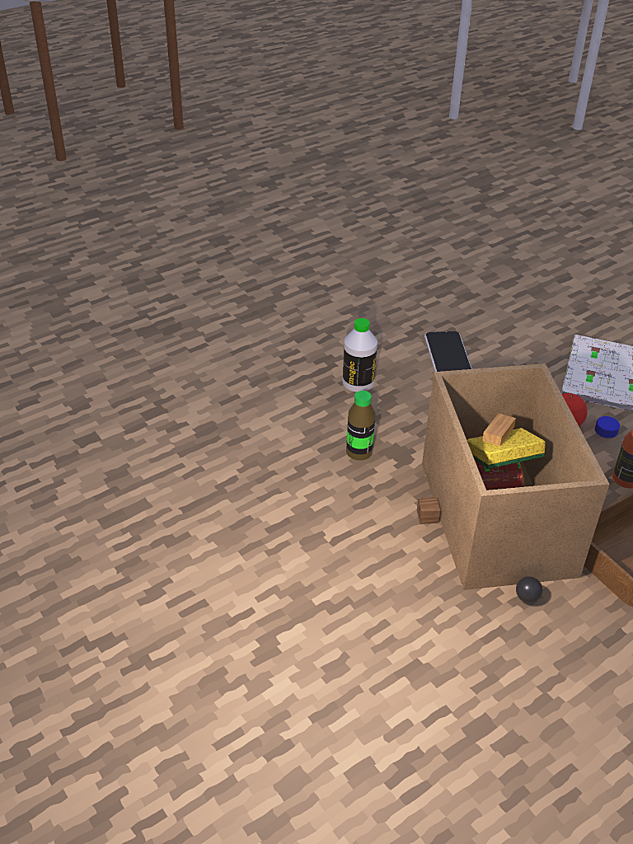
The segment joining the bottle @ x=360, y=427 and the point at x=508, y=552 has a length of 37 cm.
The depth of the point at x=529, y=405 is 170 cm.
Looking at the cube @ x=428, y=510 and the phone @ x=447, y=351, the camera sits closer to the cube.
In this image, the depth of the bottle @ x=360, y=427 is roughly 173 cm.
